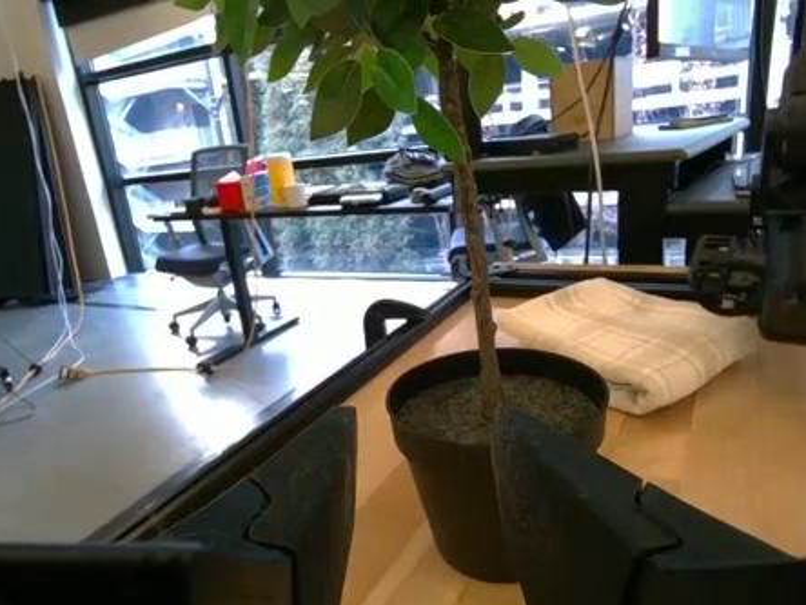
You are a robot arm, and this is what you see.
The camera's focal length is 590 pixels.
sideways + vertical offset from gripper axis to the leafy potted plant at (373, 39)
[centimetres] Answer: Left: 1 centimetre, then up: 8 centimetres
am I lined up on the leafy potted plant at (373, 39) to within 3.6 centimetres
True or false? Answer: False
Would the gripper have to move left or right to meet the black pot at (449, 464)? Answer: Right
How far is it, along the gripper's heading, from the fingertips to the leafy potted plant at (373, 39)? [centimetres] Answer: 14 centimetres
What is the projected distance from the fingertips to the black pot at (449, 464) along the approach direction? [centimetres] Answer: 15 centimetres
